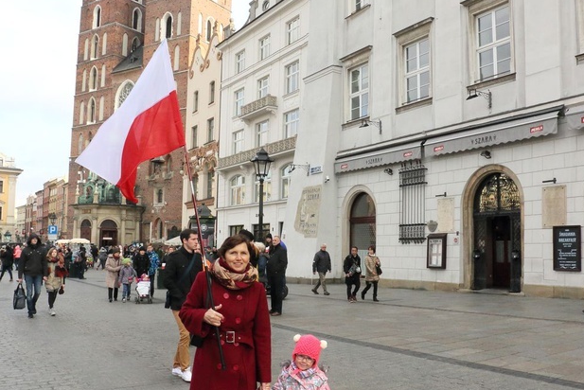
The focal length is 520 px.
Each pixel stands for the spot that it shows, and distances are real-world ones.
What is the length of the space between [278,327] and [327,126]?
13758 mm

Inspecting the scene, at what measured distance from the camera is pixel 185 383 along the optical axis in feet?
19.0

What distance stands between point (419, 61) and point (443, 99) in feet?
7.57

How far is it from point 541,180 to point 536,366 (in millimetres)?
9770

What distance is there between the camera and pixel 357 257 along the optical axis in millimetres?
15461

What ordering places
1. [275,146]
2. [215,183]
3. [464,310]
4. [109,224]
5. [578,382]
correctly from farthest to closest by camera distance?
1. [109,224]
2. [215,183]
3. [275,146]
4. [464,310]
5. [578,382]

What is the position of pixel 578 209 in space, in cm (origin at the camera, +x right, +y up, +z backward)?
(749, -38, -1367)

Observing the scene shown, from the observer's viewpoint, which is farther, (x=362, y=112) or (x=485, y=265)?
(x=362, y=112)

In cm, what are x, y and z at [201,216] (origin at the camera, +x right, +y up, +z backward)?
(-417, -98, -2404)

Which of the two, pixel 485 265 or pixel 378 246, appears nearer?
pixel 485 265

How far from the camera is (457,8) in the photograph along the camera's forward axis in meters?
17.5

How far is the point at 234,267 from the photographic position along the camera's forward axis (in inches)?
125

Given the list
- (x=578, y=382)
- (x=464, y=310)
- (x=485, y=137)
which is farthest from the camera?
(x=485, y=137)

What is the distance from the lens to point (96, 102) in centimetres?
6226

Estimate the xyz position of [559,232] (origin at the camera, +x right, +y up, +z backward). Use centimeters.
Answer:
(715, -100, -1397)

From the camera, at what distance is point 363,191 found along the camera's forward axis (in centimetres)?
2116

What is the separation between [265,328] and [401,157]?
16.2 metres

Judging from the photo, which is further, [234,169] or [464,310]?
[234,169]

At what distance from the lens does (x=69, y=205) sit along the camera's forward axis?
60.9 m

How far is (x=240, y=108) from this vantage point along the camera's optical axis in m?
35.9

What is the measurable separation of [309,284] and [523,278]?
905cm

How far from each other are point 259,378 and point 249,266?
0.67 metres

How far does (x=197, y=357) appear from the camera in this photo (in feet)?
10.4
